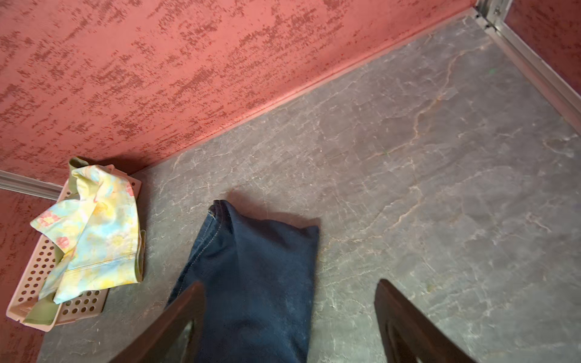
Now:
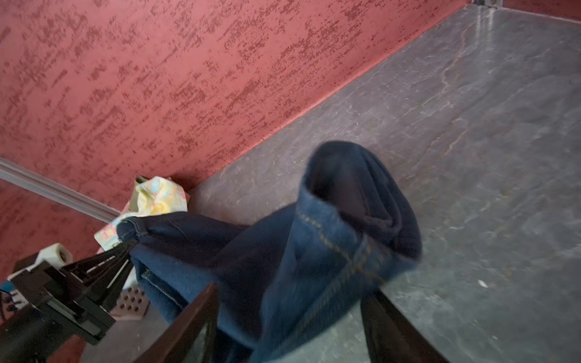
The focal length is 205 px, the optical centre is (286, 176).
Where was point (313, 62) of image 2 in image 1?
[280, 55]
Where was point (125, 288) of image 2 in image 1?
[73, 297]
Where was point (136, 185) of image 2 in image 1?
[72, 169]
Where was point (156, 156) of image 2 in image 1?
[90, 138]
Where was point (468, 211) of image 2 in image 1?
hidden
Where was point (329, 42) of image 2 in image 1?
[302, 34]
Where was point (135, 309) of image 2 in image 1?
[90, 309]
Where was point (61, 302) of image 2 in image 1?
out of view
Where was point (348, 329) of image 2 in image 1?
out of view
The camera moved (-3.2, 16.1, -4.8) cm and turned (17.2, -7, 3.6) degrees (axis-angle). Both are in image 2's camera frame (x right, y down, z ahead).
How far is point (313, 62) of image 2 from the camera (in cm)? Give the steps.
Same point in image 1: (280, 55)
Lens distortion: small, but non-square pixels can throw off triangulation
Depth by eye ≈ 48.6 cm
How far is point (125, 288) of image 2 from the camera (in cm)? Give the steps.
Same point in image 1: (73, 297)
Lens distortion: small, but non-square pixels can throw off triangulation
Depth by eye ≈ 42.0 cm
